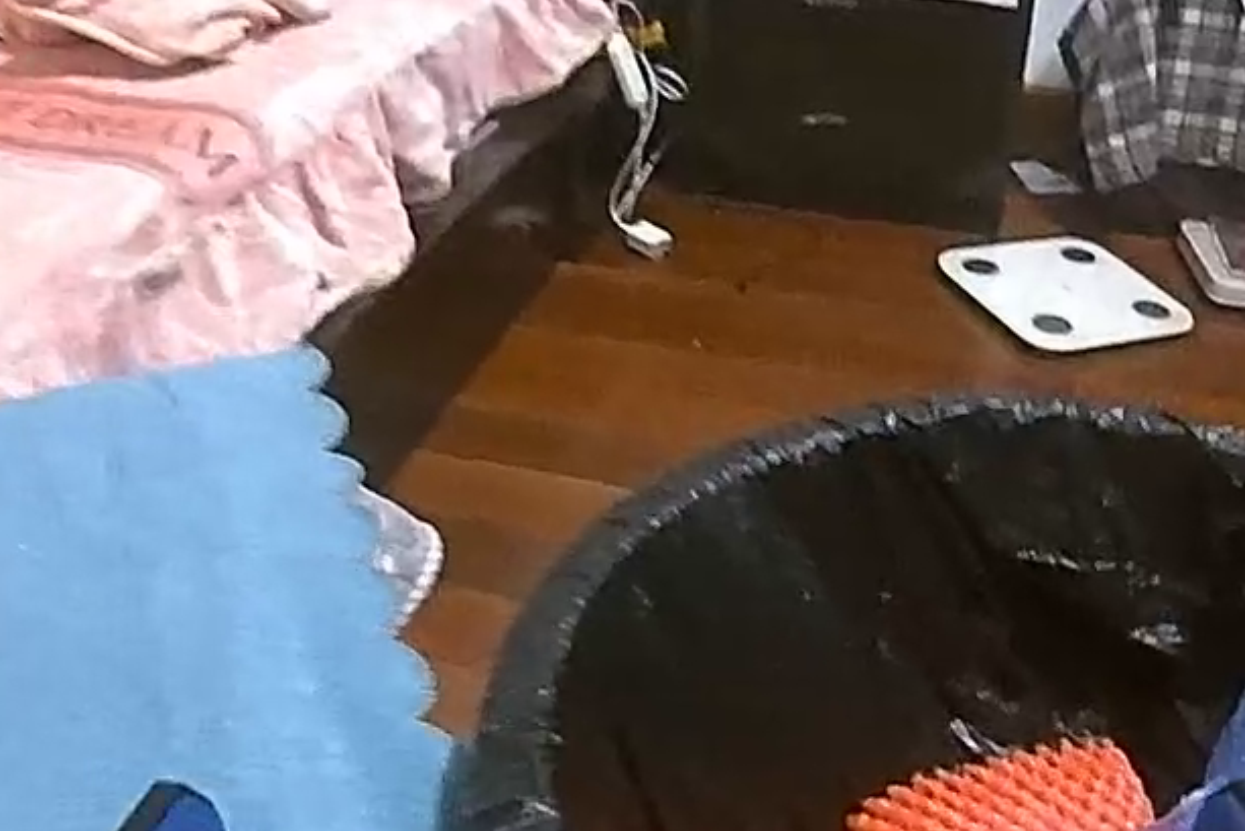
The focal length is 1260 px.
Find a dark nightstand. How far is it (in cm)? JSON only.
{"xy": [864, 35], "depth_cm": 174.9}
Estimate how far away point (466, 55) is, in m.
1.319
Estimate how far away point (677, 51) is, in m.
1.834
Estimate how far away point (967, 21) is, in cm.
170.4
